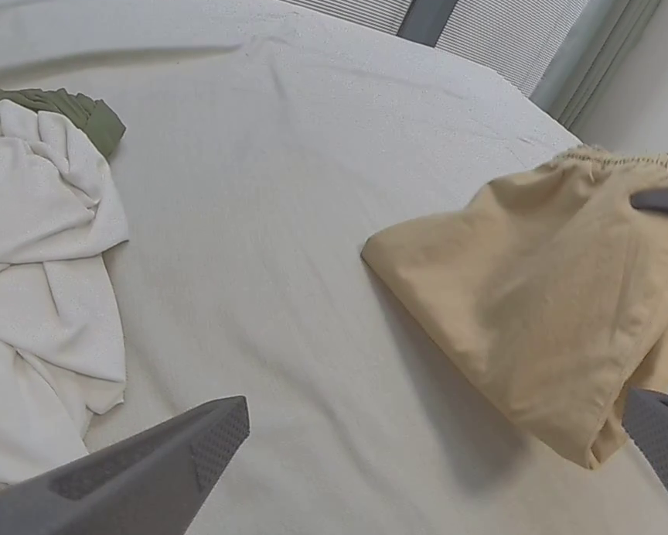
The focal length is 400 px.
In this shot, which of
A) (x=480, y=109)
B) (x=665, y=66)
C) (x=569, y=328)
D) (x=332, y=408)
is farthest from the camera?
(x=665, y=66)

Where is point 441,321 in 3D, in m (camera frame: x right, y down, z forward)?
(0.075, 0.040, 0.279)

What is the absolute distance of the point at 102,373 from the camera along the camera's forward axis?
0.674 ft

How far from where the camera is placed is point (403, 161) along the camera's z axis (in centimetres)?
51.1

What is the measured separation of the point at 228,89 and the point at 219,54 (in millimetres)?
117

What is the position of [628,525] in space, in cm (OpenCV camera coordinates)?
(20.7, 20.9, 22.8)

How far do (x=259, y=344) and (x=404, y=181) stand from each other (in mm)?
289

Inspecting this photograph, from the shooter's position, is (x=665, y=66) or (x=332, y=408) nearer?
(x=332, y=408)

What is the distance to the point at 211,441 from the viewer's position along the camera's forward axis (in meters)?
0.089

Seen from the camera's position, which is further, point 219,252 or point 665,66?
point 665,66

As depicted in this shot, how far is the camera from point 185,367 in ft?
0.786

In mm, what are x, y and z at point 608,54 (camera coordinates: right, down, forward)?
(1235, -965, 1376)

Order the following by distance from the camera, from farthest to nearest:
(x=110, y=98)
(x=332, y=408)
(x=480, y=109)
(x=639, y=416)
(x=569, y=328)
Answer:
(x=480, y=109) > (x=110, y=98) > (x=332, y=408) > (x=569, y=328) > (x=639, y=416)

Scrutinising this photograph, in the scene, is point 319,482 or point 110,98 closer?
point 319,482

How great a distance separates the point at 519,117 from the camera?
3.149 ft

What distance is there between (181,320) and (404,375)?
0.155 meters

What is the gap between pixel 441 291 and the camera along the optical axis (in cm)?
29.4

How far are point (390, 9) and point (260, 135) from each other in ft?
3.747

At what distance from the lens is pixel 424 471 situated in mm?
237

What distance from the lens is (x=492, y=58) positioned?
144.2cm

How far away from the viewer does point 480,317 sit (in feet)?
0.878

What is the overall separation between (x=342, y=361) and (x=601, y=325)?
0.169m

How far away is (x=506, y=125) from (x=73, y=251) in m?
0.889
